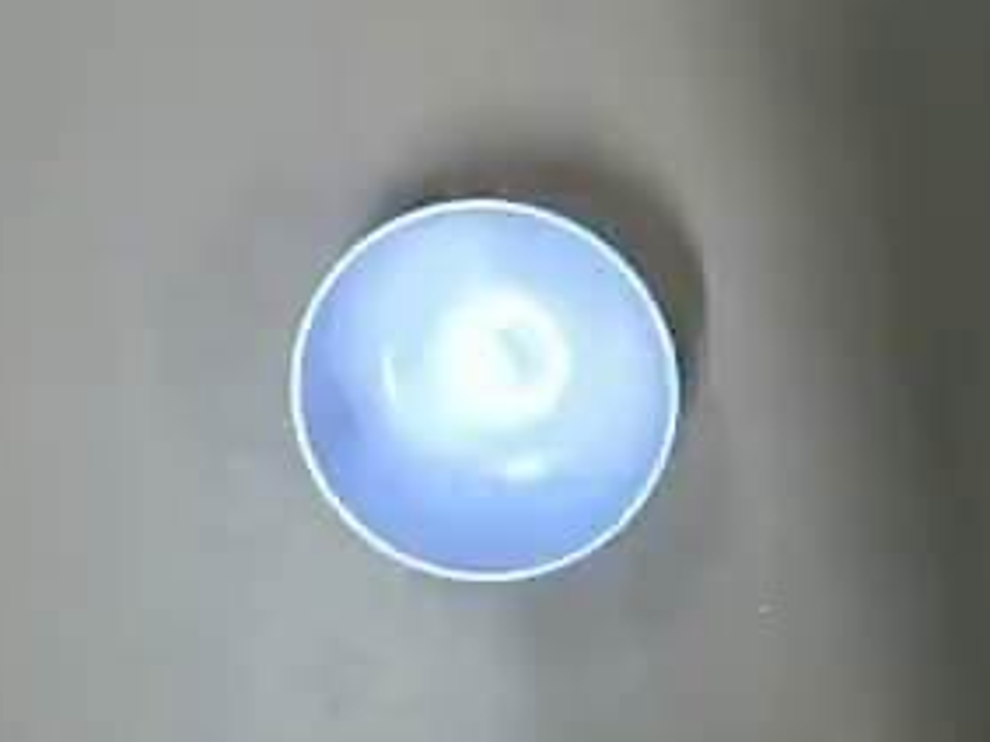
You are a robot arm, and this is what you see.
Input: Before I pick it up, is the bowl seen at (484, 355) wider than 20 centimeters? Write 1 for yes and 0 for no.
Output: 0
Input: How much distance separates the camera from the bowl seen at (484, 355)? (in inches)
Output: 20.1
